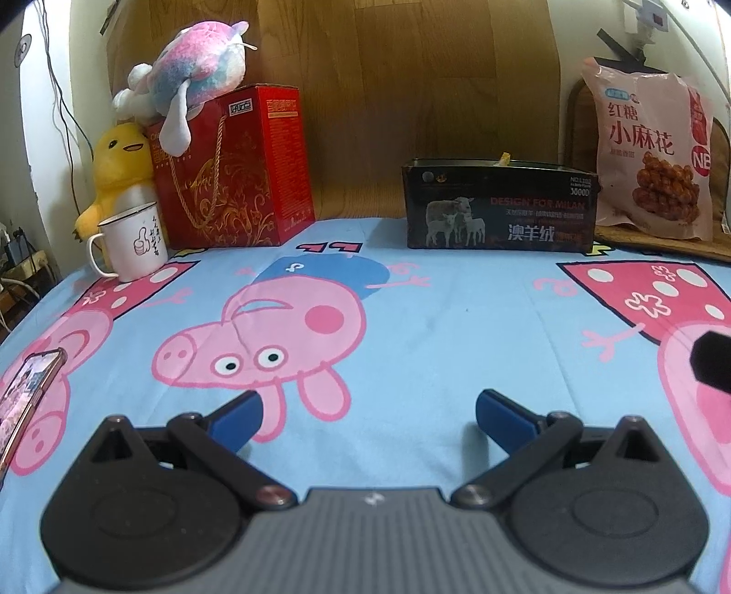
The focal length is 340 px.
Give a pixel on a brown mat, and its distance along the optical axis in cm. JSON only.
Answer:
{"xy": [658, 242], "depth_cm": 28.8}

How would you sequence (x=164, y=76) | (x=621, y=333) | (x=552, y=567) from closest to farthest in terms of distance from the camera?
(x=552, y=567) → (x=621, y=333) → (x=164, y=76)

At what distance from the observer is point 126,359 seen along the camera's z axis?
21.2cm

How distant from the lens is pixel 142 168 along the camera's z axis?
1.198ft

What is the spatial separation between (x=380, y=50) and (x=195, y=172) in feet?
0.944

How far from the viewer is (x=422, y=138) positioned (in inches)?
16.29

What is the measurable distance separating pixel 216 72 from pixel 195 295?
0.277m

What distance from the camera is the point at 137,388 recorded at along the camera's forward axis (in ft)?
0.608

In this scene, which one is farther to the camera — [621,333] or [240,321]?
[240,321]

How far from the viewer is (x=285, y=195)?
384mm

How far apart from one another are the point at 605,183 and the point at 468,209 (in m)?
0.227

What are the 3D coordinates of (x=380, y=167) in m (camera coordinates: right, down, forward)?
(0.008, -0.207, 0.447)

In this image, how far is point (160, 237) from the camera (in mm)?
374

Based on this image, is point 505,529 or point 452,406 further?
point 452,406

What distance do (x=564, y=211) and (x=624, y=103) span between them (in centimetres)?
21.2

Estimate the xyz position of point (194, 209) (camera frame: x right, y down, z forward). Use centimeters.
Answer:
(-23.9, -14.0, 39.2)

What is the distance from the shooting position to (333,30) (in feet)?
1.111

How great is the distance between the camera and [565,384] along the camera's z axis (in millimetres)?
159

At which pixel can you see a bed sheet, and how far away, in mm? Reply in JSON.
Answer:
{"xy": [457, 329], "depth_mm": 211}
